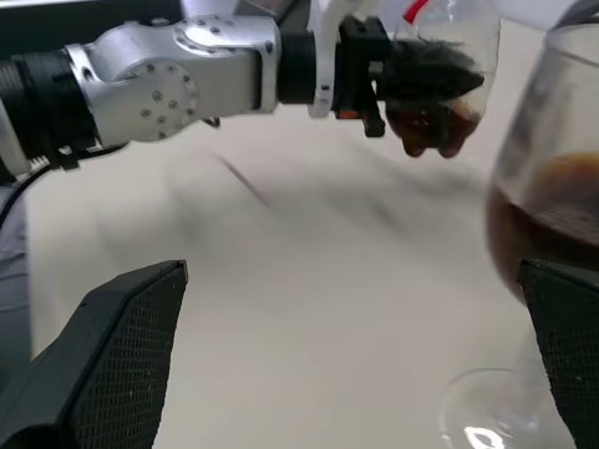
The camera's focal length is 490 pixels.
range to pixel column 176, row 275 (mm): 95
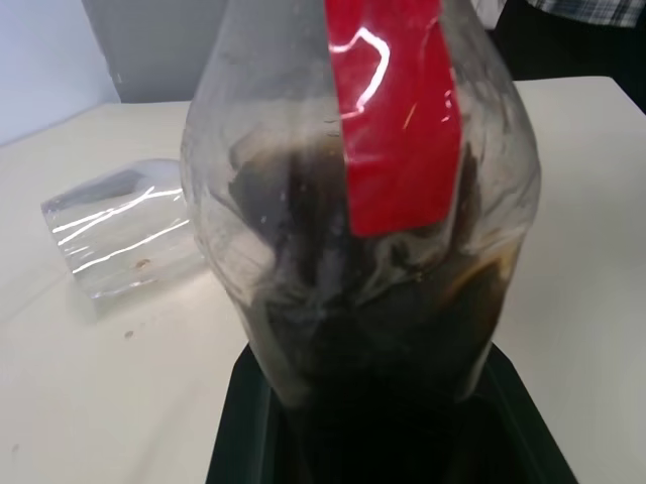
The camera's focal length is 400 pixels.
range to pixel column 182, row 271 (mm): 247
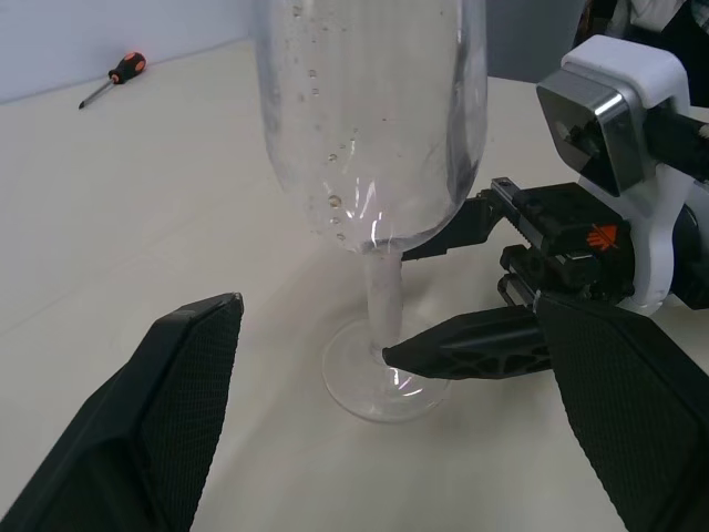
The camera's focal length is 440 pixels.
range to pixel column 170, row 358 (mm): 68
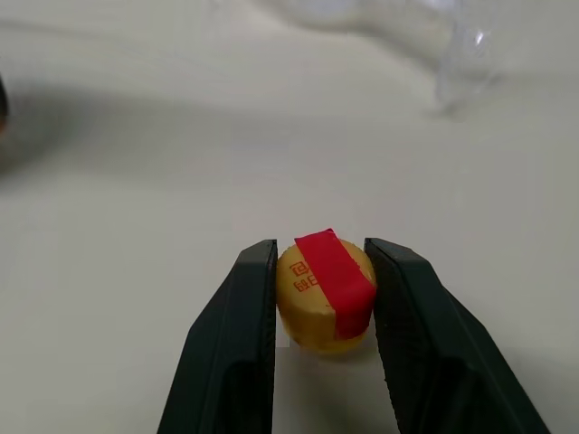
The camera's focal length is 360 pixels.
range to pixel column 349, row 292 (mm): 81
